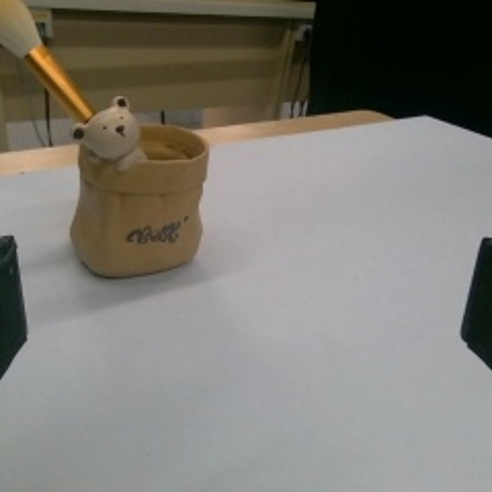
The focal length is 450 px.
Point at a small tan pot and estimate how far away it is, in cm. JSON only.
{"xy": [138, 226], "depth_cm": 25.5}
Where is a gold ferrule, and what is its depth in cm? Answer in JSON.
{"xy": [44, 66], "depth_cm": 25.3}
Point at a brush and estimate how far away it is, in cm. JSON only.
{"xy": [17, 37], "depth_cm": 24.7}
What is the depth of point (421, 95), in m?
1.14
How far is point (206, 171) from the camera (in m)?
0.27
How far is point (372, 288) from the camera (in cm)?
29.4
